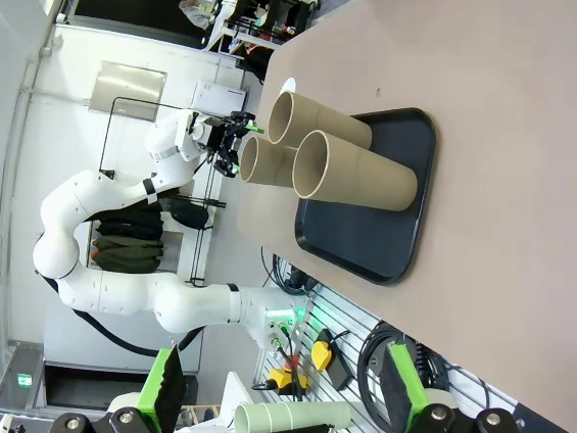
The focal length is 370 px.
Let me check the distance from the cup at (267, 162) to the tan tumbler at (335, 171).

23 cm.

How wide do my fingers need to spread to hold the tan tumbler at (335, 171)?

7 cm.

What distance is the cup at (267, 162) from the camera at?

62 cm.

